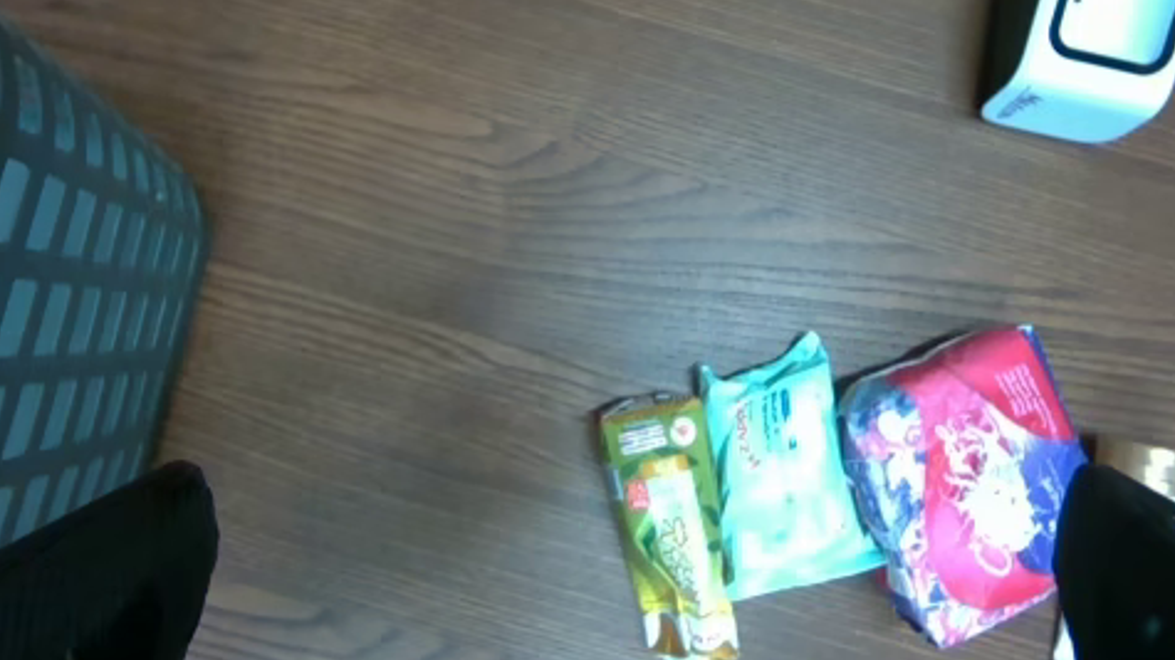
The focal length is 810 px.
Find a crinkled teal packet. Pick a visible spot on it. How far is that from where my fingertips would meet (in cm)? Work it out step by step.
Where the fingertips would meet: pixel (614, 510), depth ≈ 9.5 cm
Crinkled teal packet: pixel (797, 542), depth ≈ 43.1 cm
Forward = object depth − fingertip depth = 43.1 − 9.5 = 33.6 cm
Right of the fingertips ≈ 9.5 cm
Down from the fingertips ≈ 13.7 cm
Total distance = √(forward² + right² + down²) = √(33.6² + 9.5² + 13.7²) = 37.5 cm
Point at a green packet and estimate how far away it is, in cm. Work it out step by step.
Position in the image: (654, 423)
Opposite edges: (625, 540), (717, 522)
Size in pixels = √((717 − 625)² + (540 − 522)²) = 94 px
Actual size ≈ 4.9 cm
Distance from the camera = focal length × actual size ÷ size in pixels = 810 × 4.9 ÷ 94 = 42.2 cm
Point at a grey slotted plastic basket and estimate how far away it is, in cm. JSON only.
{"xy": [16, 226], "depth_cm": 25.0}
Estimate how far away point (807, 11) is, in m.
0.508
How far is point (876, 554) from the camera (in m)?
0.434
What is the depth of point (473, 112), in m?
0.481
